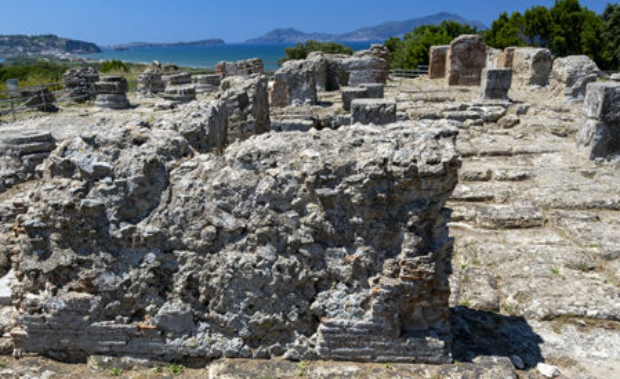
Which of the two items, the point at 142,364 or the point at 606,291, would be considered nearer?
the point at 142,364

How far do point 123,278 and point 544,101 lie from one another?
55.9 feet

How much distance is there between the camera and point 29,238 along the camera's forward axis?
404 centimetres

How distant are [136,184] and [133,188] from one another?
0.04 meters

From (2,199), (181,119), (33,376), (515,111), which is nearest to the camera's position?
(33,376)

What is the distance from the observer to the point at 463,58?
23093 millimetres

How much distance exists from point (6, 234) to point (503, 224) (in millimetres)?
7153

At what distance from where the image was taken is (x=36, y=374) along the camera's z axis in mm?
3917

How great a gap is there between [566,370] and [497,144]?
838cm

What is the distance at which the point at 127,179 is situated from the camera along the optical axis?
156 inches

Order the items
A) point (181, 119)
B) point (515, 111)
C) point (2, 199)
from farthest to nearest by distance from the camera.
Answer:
point (515, 111) > point (2, 199) > point (181, 119)

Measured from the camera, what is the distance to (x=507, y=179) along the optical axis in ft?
30.7

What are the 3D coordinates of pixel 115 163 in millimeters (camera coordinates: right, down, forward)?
(-1637, -214, 4030)

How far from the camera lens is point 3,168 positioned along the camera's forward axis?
33.1 feet

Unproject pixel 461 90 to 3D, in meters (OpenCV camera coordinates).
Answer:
(6.46, -4.22, 21.34)

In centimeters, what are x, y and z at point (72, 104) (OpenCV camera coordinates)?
(-1062, -379, 2139)

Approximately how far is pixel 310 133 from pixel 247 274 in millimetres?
1377

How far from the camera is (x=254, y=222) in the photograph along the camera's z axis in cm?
394

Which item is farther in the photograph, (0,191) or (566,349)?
(0,191)

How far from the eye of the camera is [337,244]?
3.96 m

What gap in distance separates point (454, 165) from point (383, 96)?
44.1 ft

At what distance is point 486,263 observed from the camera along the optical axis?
614 centimetres

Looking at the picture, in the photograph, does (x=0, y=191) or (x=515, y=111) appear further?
(x=515, y=111)
